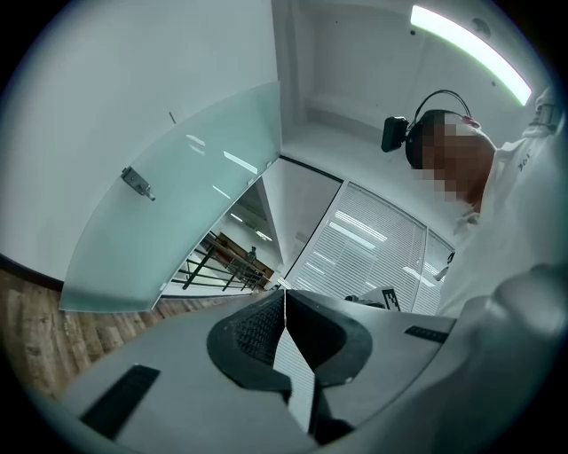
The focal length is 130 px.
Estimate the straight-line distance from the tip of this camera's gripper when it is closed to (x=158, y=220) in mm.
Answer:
1000

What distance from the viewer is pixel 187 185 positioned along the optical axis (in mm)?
779

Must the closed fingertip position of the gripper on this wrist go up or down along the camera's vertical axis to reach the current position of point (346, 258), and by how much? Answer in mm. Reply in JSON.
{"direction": "down", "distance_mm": 221}

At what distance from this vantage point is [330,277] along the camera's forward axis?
3.286ft

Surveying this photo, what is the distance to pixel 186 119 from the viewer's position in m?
0.53

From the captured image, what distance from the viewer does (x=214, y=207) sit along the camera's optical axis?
1121 mm

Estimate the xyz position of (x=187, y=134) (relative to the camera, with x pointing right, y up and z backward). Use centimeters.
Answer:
(-55.6, 53.4, -58.8)

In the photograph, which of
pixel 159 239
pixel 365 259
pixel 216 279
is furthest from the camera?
pixel 216 279

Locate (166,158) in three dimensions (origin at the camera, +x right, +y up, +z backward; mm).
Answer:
(-647, 376, -552)

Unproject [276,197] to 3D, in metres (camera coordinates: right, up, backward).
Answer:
(-0.144, 0.577, -2.634)

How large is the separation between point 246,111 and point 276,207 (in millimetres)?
2129

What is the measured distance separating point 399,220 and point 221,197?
1.81 metres

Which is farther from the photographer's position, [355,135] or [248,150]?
[355,135]

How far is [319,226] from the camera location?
1.17 meters

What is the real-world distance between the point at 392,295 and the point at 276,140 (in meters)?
1.66

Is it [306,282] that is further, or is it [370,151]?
[370,151]

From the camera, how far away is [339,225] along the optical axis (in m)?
1.18

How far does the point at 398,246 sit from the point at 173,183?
1.89 meters

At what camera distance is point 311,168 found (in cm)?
153.7

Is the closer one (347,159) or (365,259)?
(365,259)

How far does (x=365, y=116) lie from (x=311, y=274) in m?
2.15

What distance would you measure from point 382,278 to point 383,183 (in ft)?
3.63

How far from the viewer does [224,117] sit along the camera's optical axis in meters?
0.73

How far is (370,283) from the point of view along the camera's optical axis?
967mm

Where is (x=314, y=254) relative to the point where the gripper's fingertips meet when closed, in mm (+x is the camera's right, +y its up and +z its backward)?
(246, -176, -960)

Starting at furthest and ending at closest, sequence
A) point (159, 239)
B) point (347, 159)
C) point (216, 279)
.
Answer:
point (216, 279)
point (347, 159)
point (159, 239)

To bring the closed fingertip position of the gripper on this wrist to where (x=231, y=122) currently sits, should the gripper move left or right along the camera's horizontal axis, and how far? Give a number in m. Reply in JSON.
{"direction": "left", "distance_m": 0.388}
